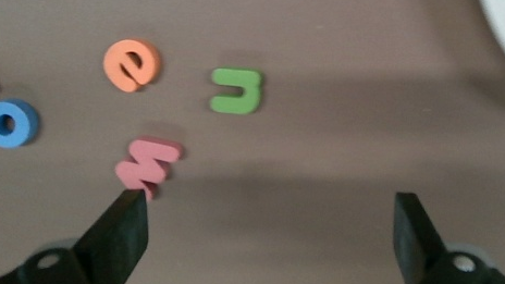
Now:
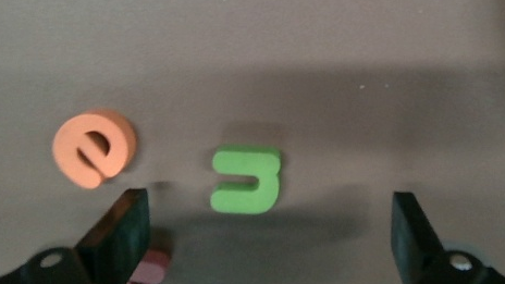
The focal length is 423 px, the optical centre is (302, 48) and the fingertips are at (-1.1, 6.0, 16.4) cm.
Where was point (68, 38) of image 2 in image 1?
out of view
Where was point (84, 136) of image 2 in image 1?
[125, 55]
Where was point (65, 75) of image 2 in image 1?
[112, 13]
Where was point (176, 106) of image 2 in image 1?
[188, 37]
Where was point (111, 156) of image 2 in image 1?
[143, 69]
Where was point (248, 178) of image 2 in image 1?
[237, 88]
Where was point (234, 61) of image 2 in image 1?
[229, 6]
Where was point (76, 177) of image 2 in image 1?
[119, 84]
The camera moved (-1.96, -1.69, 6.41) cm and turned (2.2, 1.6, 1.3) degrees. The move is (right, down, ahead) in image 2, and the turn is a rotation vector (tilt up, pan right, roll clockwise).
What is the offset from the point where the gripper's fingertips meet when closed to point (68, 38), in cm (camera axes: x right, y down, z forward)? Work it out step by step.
Match in image 1: out of view, so can't triangulate
Estimated depth: about 14.8 cm
Right of the camera = (x - centre x) * depth / focal length = (68 - 302) * 14.8 / 423 = -8.2 cm
Down from the camera = (y - centre y) * depth / focal length = (38 - 48) * 14.8 / 423 = -0.3 cm
Offset = (right, down, depth) - fingertips = (-8.2, -0.3, 14.8) - (-1.1, 6.0, 16.4) = (-7.1, -6.3, -1.6) cm
Would closing now pinch that exact spot? no
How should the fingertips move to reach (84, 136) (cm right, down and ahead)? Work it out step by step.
Match in image 1: (125, 55)
Lens distortion: small
Without the rotation = (125, 55) rotated by (-2.2, -1.6, -1.3) degrees = (111, 76)
Parallax in y = 76 - 136 = -60 px
Pixels from centre = 76 - 48 = 28 px
Depth = (focal length * move down - pixels from centre * move ahead) / parallax = (423 * (-1.69) - 28 * 6.41) / (-60) = (-714.87 - 179.48) / (-60) = -894.35 / (-60) = 14.9 cm
Right of the camera = (x - centre x) * depth / focal length = (84 - 302) * 14.9 / 423 = -7.7 cm
Down from the camera = (y - centre y) * depth / focal length = (136 - 48) * 14.9 / 423 = 3.1 cm
Offset = (right, down, depth) - fingertips = (-7.7, 3.1, 14.9) - (-1.1, 6.0, 16.4) = (-6.6, -2.9, -1.5) cm
Would closing now pinch that exact spot? no
